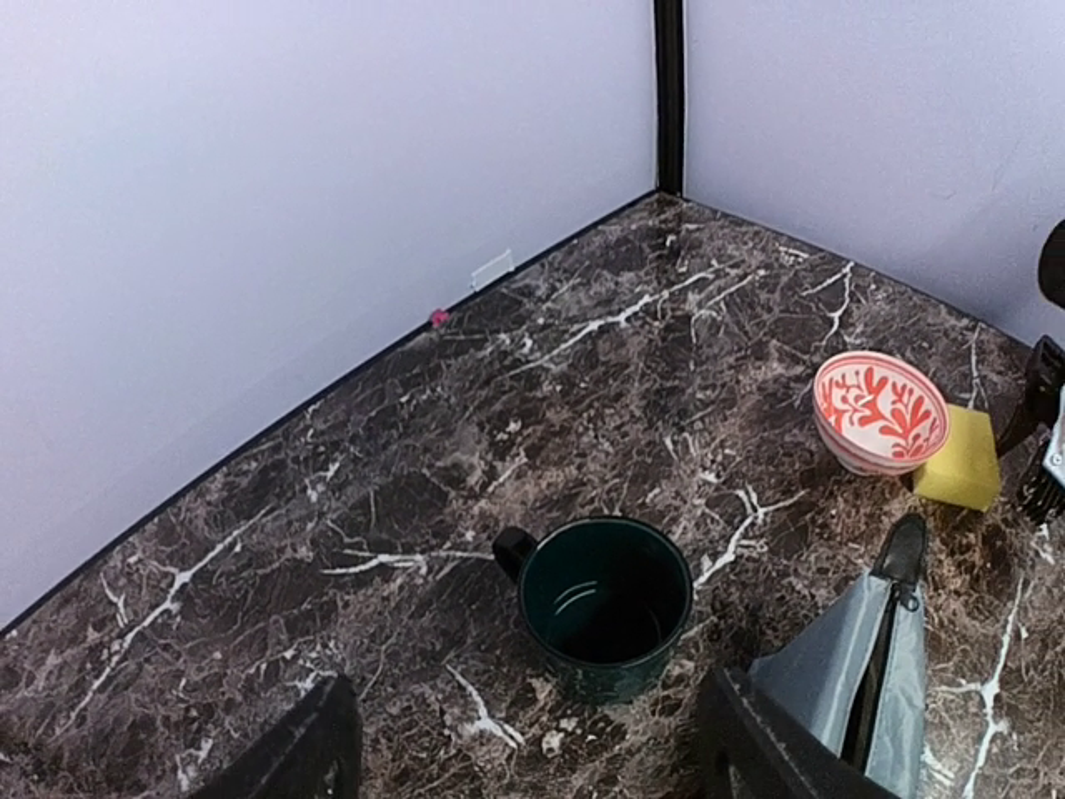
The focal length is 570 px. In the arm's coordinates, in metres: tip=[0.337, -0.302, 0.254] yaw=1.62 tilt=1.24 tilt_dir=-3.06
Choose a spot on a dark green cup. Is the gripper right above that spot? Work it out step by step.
Dark green cup: pixel (601, 603)
Spot straight below the gripper: below the picture
Offset right in the picture ≈ 0.023 m
Offset up in the picture ≈ 0.131 m
Picture right, in the arm's axes = (cos(yaw), sin(yaw)) = (cos(1.62), sin(1.62)) = (-0.049, 0.999)
Picture up, in the arm's axes = (-sin(yaw), cos(yaw)) = (-0.999, -0.049)
Move = offset right * picture right + offset up * picture up = 0.023 * (-0.049, 0.999) + 0.131 * (-0.999, -0.049) = (-0.132, 0.017) m
New position = tip + move = (0.337, -0.302) + (-0.132, 0.017) = (0.205, -0.285) m
Length of the move = sqrt((-0.132)^2 + 0.017^2) = 0.133 m
Lined up (within 0.02 m)? 0.133 >= 0.02, so no
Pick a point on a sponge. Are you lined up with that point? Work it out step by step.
Sponge: pixel (957, 458)
Spot straight below the gripper: below the picture
Offset right in the picture ≈ 0.314 m
Offset up in the picture ≈ 0.193 m
Picture right, in the arm's axes = (cos(yaw), sin(yaw)) = (cos(1.62), sin(1.62)) = (-0.049, 0.999)
Picture up, in the arm's axes = (-sin(yaw), cos(yaw)) = (-0.999, -0.049)
Move = offset right * picture right + offset up * picture up = 0.314 * (-0.049, 0.999) + 0.193 * (-0.999, -0.049) = (-0.208, 0.304) m
New position = tip + move = (0.337, -0.302) + (-0.208, 0.304) = (0.129, 0.002) m
Length of the move = sqrt((-0.208)^2 + 0.304^2) = 0.368 m
Lined up (within 0.02 m)? 0.368 >= 0.02, so no
